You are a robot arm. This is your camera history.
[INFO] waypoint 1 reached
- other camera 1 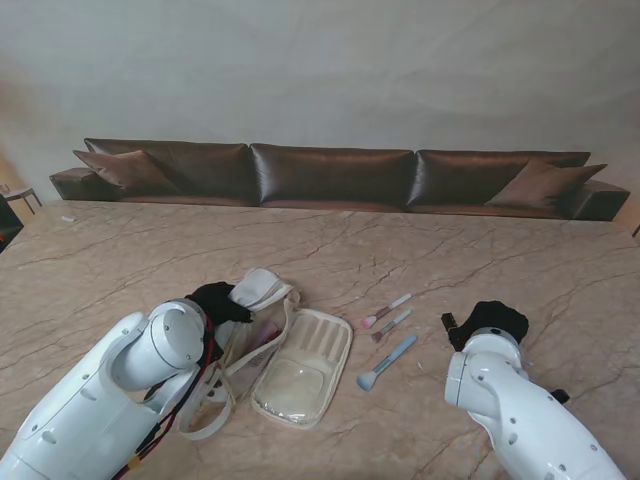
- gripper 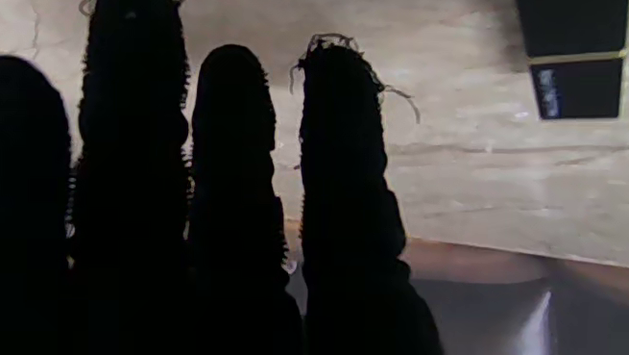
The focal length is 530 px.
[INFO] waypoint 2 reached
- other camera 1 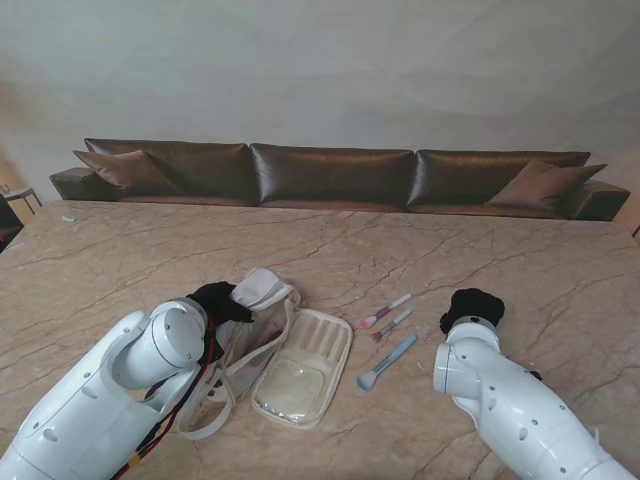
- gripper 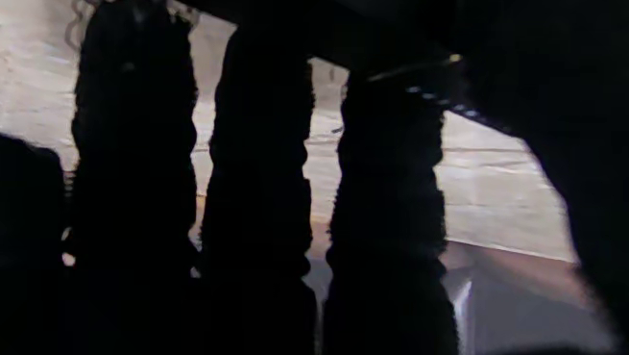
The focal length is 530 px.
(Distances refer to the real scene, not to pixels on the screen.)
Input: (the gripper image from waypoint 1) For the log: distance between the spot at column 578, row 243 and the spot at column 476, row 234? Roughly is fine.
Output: approximately 0.06 metres
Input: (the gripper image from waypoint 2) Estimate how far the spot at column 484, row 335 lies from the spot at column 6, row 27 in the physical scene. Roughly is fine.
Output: approximately 0.41 metres
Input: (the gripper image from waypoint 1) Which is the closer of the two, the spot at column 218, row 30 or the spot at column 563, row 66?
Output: the spot at column 563, row 66
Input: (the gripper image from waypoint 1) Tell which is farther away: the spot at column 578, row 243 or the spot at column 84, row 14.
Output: the spot at column 578, row 243
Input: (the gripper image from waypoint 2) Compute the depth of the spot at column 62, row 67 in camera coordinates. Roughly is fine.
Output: approximately 0.17 metres
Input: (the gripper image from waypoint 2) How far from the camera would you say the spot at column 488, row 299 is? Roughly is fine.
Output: approximately 0.45 metres
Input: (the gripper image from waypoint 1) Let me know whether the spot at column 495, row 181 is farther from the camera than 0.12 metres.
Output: yes
